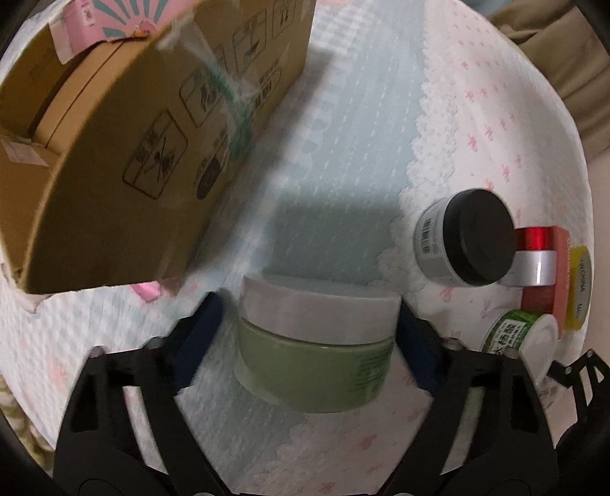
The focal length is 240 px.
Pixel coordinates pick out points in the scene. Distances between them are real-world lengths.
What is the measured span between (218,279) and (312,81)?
0.456ft

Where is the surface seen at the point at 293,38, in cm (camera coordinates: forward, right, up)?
(9.6, -0.6, 10.9)

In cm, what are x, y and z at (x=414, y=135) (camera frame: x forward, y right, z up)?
(13.8, 7.6, 6.8)

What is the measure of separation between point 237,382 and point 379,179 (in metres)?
0.142

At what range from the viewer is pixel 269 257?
4.67 inches

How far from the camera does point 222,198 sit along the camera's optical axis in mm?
119

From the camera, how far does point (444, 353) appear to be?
67mm

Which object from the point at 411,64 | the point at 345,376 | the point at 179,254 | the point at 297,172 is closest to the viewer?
the point at 345,376

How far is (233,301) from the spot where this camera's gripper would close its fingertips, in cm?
4.0

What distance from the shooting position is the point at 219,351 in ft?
0.355

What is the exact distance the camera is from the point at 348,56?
0.469 ft

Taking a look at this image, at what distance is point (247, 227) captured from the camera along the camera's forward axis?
0.119 metres

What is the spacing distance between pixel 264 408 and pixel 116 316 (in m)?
0.105

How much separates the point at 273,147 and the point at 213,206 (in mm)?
47

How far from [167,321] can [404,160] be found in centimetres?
17.1

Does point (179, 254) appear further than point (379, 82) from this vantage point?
No

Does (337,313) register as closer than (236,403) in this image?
Yes

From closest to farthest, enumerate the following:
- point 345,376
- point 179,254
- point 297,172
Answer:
1. point 345,376
2. point 179,254
3. point 297,172

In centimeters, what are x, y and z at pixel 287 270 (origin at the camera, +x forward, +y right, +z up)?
(11.9, -0.9, -1.8)

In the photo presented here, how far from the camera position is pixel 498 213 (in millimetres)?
90

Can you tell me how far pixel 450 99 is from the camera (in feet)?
0.487

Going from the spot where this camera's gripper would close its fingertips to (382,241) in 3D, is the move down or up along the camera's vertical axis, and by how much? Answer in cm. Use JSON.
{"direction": "up", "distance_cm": 3.1}

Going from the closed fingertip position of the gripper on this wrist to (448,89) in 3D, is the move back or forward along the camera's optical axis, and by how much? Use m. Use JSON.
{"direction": "forward", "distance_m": 0.020}

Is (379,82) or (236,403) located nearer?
(236,403)

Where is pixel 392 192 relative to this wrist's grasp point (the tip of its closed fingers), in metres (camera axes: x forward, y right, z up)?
(0.000, 0.053, 0.060)

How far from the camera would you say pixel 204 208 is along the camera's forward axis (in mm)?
107

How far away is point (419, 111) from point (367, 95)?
0.139 feet
